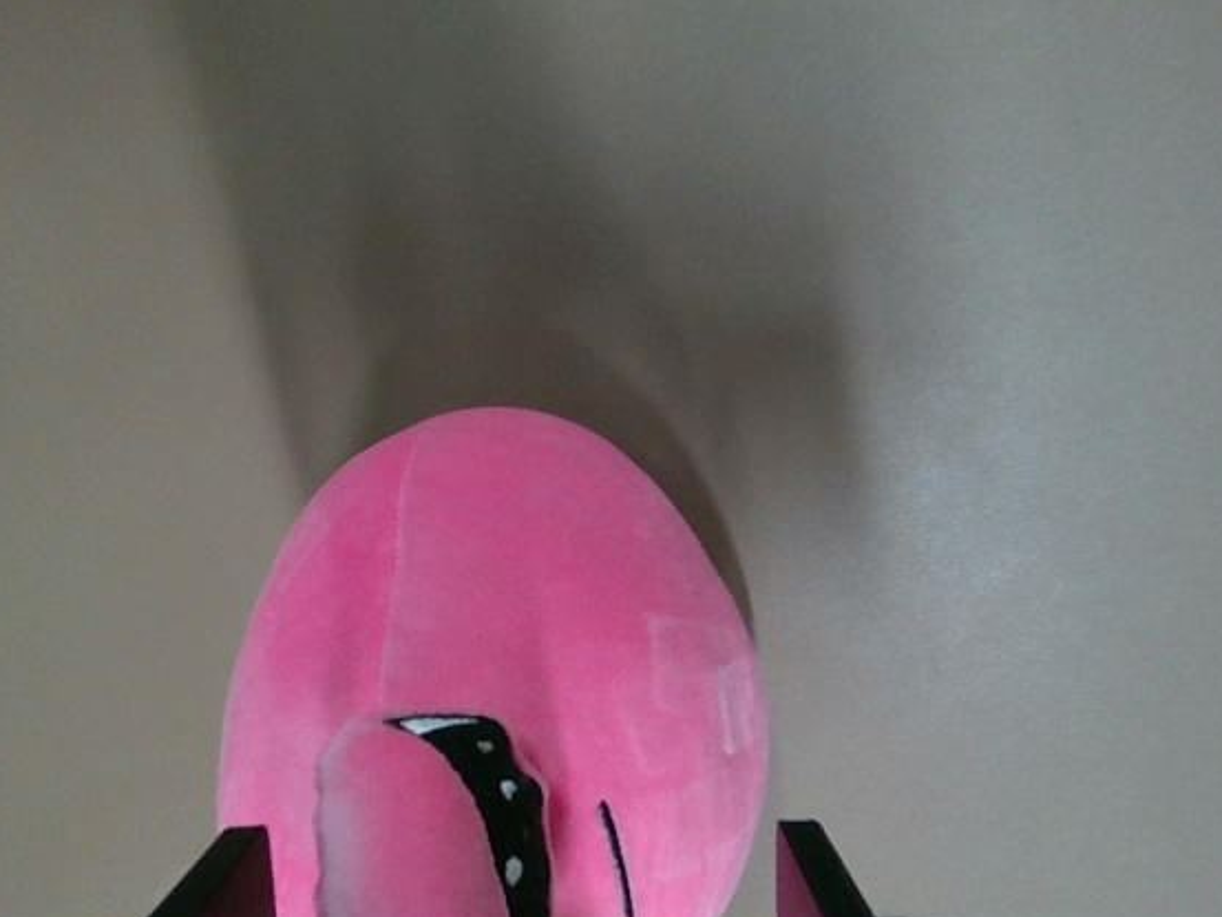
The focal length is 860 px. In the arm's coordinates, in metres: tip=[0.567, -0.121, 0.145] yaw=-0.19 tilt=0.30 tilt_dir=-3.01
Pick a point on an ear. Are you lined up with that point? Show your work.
Ear: at (412, 878)
Where the gripper would land: (525, 838)
Error right in the image ≈ -0.006 m
Error up in the image ≈ 0.013 m, after correcting for the viewing angle (in raw pixels, the point is below the landing spot)
Image right, in the arm's axes = (cos(yaw), sin(yaw)) = (cos(-0.19), sin(-0.19)) = (0.982, -0.189)
Image up, in the arm's axes = (-sin(yaw), cos(yaw)) = (0.189, 0.982)
Move = error right · image right + error up · image up = -0.006 · (0.982, -0.189) + 0.013 · (0.189, 0.982) = (-0.003, 0.014) m
Goal = tip + move = (0.567, -0.121) + (-0.003, 0.014) = (0.564, -0.107) m
Distance to move = √((-0.003)² + 0.014²) = 0.014 m
Lined up (within 0.02 m)? 0.014 < 0.02, so yes
